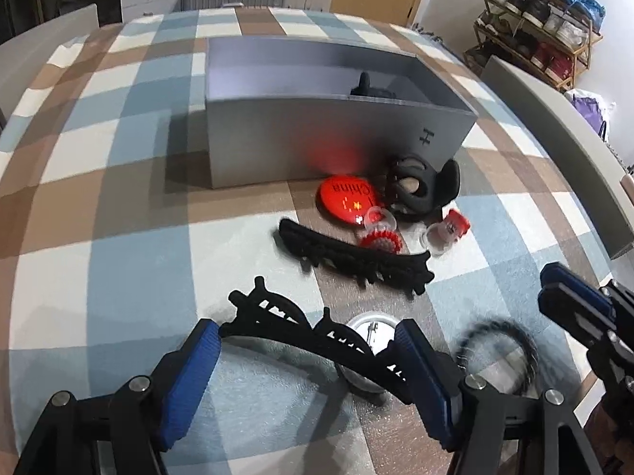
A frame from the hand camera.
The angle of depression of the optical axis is 55°.
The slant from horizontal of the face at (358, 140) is 89°.
